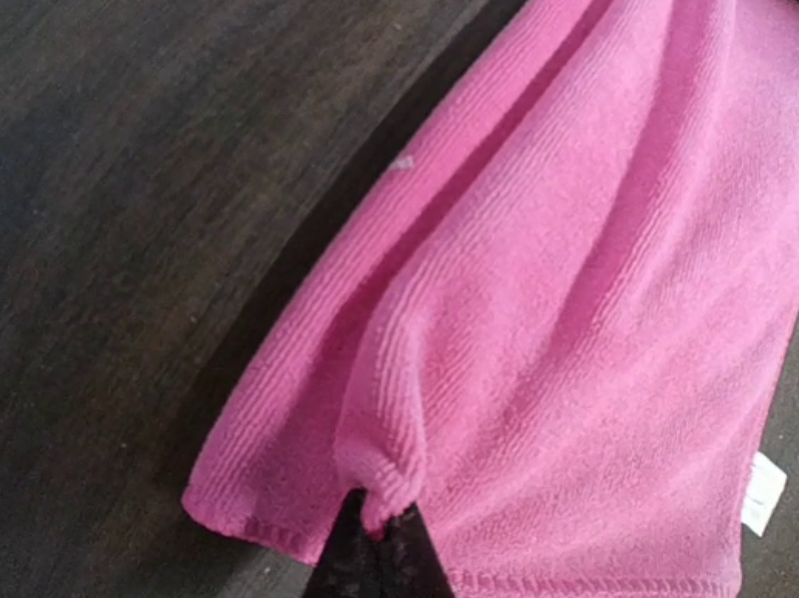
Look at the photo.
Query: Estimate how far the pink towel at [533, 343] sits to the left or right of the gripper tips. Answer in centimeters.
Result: right: 3 centimeters
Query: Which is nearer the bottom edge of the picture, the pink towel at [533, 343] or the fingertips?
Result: the fingertips
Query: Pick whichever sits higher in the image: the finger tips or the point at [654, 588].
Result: the finger tips
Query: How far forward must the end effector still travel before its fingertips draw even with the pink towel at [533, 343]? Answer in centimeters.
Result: 3 centimeters
